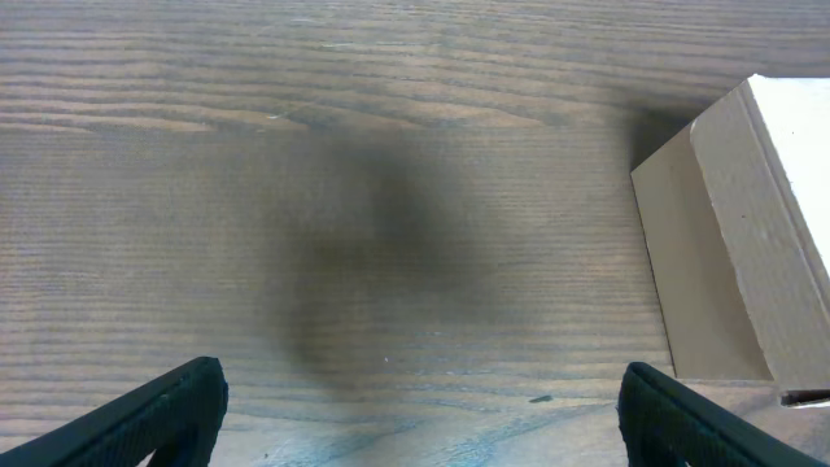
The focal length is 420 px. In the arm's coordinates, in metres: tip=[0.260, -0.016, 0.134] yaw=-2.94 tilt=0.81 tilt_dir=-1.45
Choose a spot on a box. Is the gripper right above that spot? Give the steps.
Box: at (733, 183)
Going straight down, the gripper lands at: (394, 386)
Offset right in the image ≈ 0.156 m
Offset up in the image ≈ 0.091 m
Image right, in the arm's axes = (cos(yaw), sin(yaw)) = (cos(-2.94), sin(-2.94)) = (-0.980, -0.200)
Image up, in the arm's axes = (-sin(yaw), cos(yaw)) = (0.200, -0.980)
Move = offset right * image right + offset up * image up = 0.156 * (-0.980, -0.200) + 0.091 * (0.200, -0.980) = (-0.135, -0.120) m
Goal = tip + move = (0.260, -0.016) + (-0.135, -0.120) = (0.125, -0.136) m
Length of the move = sqrt((-0.135)^2 + (-0.120)^2) = 0.181 m
Lined up (within 0.02 m)? 0.181 >= 0.02, so no
